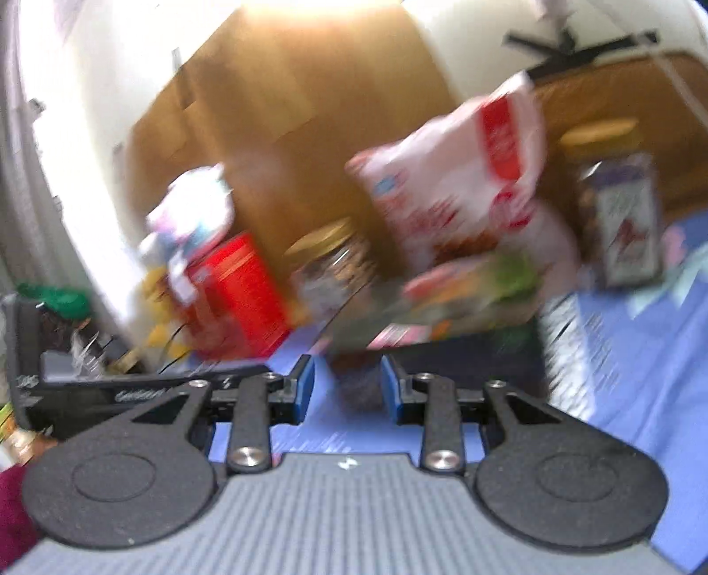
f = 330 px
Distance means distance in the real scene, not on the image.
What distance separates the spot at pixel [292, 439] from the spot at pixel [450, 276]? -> Approx. 230mm
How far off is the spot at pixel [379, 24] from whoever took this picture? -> Approx. 312mm
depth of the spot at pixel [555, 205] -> Approx. 298mm
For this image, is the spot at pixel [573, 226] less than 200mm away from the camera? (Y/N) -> N
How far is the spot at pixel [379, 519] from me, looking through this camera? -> Approx. 41mm
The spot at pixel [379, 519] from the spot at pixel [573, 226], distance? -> Approx. 365mm
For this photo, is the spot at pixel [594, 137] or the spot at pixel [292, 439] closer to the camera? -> The spot at pixel [594, 137]
